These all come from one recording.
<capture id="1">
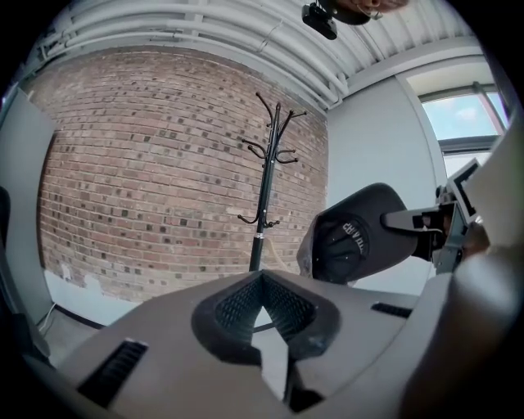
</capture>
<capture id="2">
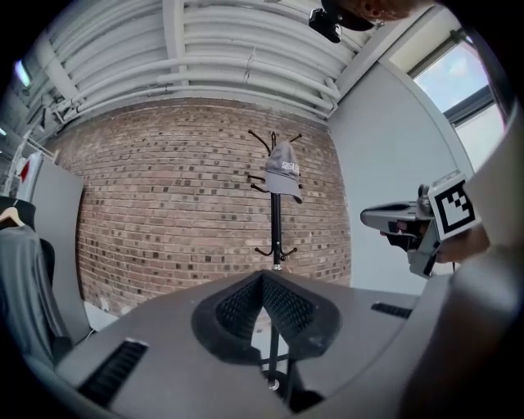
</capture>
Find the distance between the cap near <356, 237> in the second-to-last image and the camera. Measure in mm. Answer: ~211 mm
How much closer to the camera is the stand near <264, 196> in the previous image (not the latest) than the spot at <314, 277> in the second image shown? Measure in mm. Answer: 325 mm
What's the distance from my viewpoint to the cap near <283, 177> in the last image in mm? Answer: ~401 mm
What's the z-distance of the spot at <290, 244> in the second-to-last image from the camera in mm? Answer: ~1093 mm
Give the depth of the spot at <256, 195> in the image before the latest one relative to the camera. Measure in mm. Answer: ~927 mm
